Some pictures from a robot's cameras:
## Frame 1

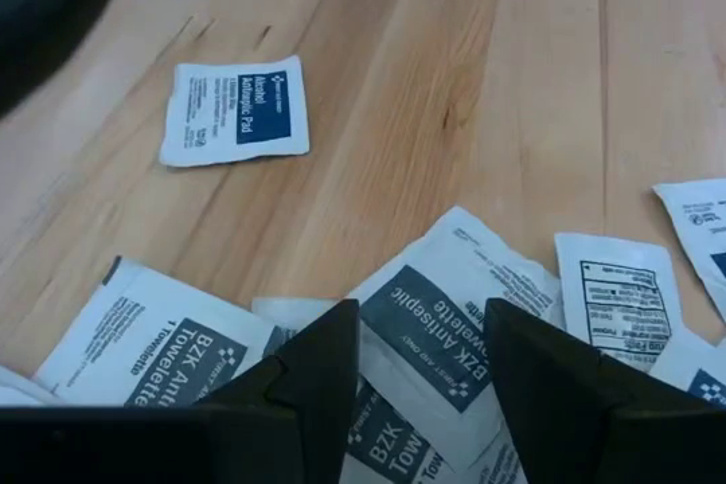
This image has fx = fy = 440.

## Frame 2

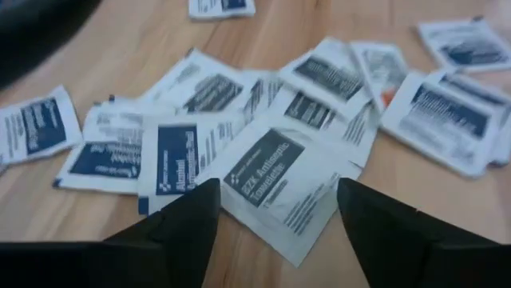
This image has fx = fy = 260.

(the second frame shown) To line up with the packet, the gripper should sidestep right.
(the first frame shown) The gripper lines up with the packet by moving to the left.
